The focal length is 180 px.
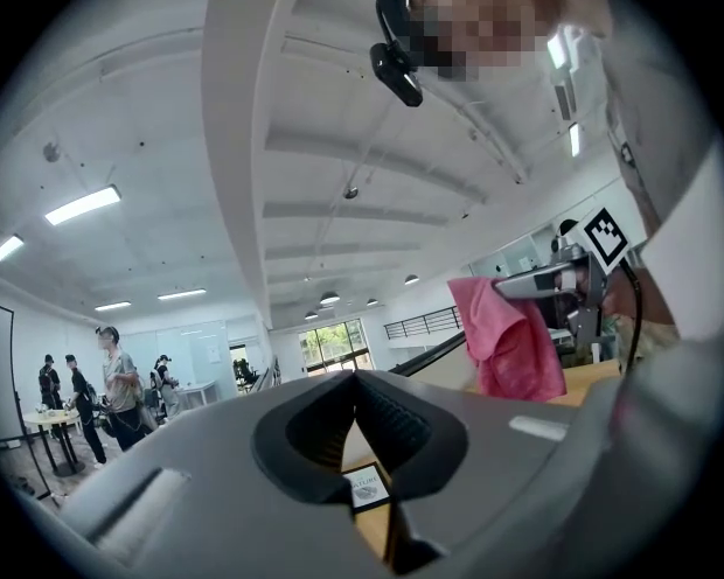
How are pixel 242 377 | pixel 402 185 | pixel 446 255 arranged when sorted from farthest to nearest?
pixel 446 255 → pixel 242 377 → pixel 402 185

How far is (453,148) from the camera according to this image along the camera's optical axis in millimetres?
2544

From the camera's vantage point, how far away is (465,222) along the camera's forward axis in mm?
5576

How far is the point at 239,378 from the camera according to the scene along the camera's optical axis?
15.688ft

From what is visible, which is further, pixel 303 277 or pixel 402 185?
pixel 303 277

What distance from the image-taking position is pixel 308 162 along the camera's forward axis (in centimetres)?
230.7

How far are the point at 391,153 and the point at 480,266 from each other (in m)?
6.008

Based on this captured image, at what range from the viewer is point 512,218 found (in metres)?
4.528

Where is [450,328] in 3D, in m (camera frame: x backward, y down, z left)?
(-6.226, 1.483, -3.330)

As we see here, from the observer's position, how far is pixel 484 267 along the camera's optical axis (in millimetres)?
6335

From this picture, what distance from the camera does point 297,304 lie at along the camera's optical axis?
7394mm

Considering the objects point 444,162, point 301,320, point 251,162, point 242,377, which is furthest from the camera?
point 301,320

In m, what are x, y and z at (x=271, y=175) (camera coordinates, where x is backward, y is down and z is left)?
(-2.290, -1.805, 1.418)

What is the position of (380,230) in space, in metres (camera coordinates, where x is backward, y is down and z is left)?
(-5.068, -1.756, -0.544)

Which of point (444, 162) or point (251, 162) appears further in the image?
point (444, 162)

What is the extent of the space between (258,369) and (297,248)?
4.385 m

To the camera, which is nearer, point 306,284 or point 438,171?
point 438,171

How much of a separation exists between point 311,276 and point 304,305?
2.068 meters

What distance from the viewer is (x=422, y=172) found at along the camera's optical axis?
2.990m

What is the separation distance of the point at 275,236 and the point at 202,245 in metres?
1.659

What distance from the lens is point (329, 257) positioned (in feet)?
17.828

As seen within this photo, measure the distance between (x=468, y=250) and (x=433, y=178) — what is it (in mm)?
3543

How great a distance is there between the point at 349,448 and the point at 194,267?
207.83 inches
